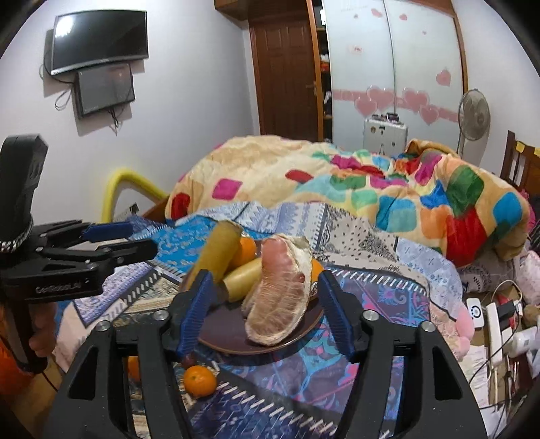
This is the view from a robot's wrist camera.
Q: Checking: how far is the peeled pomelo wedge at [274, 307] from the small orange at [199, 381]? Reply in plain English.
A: Close to 10.4 centimeters.
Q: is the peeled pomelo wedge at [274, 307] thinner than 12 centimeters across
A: Yes
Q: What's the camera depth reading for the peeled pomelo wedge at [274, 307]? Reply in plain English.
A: Around 19.0 centimeters.
